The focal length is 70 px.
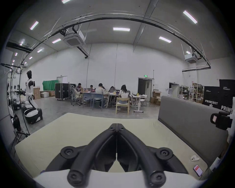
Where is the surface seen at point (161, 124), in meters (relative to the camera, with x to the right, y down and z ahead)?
(0.797, 0.550, 1.016)

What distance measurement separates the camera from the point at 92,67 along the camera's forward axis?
5738 millimetres

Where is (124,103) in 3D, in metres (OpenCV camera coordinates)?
(0.276, 0.378, 2.922)

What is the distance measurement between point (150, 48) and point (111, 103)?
21.647ft

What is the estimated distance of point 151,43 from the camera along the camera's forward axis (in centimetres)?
498.2

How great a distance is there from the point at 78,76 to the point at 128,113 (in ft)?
18.405

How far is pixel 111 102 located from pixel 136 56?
470.7cm

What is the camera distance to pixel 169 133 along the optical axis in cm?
73.4

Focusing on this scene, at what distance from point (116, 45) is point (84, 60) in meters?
3.363

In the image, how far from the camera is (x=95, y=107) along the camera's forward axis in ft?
11.541

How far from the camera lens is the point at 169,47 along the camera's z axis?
4609 millimetres

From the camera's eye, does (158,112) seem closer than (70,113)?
No

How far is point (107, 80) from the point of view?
231.16 inches

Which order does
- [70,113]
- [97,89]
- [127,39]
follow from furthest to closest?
[127,39] → [97,89] → [70,113]

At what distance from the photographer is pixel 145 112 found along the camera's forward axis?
10.823ft

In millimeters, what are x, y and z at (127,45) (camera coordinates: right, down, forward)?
(996, -4739, 5603)

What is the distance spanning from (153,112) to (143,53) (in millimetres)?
5543

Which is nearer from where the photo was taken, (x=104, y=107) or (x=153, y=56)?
(x=104, y=107)

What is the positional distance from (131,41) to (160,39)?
271.6cm

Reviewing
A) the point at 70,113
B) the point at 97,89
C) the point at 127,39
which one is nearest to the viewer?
the point at 70,113

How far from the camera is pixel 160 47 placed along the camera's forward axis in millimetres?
5176

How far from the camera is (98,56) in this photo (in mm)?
5653

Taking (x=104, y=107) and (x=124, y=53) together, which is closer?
(x=104, y=107)
